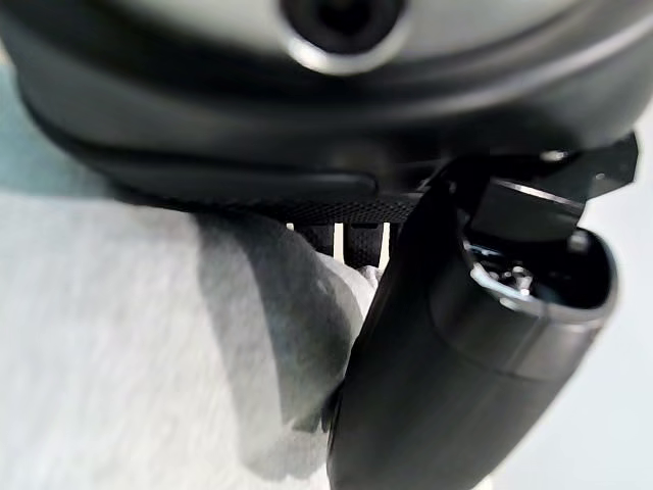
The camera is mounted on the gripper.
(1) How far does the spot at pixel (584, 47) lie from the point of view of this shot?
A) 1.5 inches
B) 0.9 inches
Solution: A) 1.5 inches
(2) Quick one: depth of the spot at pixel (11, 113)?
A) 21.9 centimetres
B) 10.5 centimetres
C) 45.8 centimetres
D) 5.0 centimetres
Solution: D) 5.0 centimetres
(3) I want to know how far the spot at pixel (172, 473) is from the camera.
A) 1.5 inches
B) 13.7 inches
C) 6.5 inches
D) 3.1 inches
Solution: D) 3.1 inches
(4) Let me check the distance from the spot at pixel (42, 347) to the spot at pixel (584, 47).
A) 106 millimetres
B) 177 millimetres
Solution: A) 106 millimetres
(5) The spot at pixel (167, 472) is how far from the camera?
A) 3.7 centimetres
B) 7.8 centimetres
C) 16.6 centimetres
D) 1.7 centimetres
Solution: B) 7.8 centimetres
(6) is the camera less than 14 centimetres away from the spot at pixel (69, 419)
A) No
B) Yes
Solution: B) Yes
